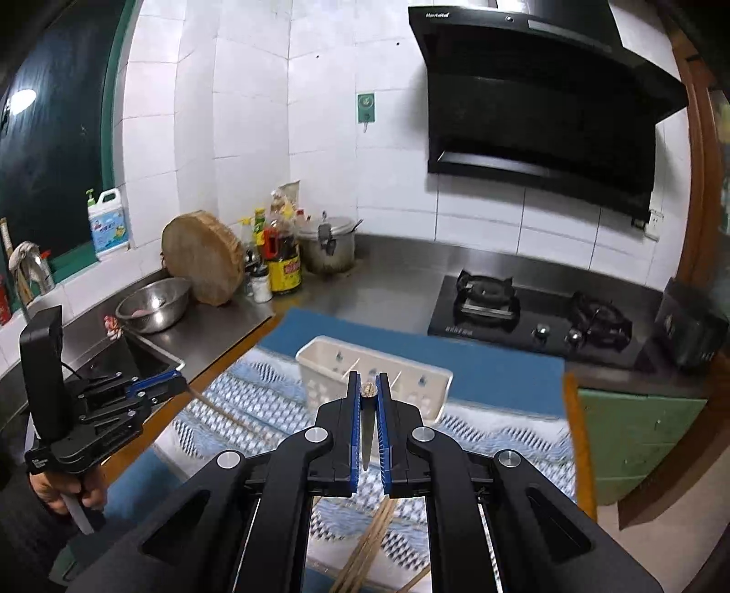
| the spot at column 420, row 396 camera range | 0.353 m |
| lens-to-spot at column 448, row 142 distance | 0.812 m |
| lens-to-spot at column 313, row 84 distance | 0.898 m |
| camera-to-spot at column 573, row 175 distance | 0.683 m |
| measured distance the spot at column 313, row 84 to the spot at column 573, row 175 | 1.087 m |
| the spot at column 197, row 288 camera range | 0.833 m |
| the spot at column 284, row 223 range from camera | 0.843 m |
